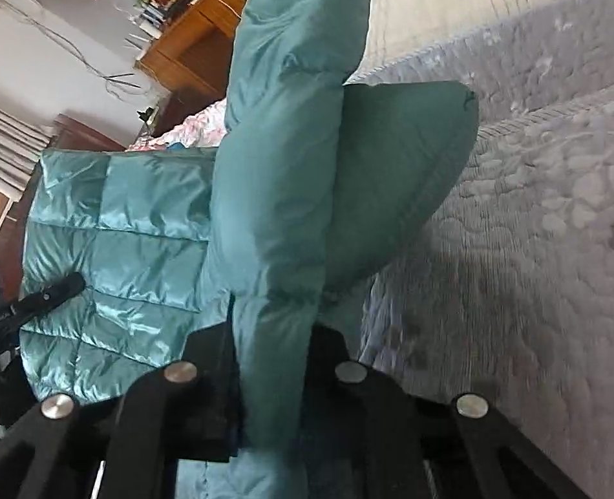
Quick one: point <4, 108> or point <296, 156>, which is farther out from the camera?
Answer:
point <4, 108>
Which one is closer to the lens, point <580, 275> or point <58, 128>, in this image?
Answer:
point <580, 275>
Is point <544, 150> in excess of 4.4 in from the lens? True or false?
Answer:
true
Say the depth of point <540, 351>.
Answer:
about 8.8 in
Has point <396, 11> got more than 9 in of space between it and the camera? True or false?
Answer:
true
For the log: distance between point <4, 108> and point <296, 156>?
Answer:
about 117.5 in
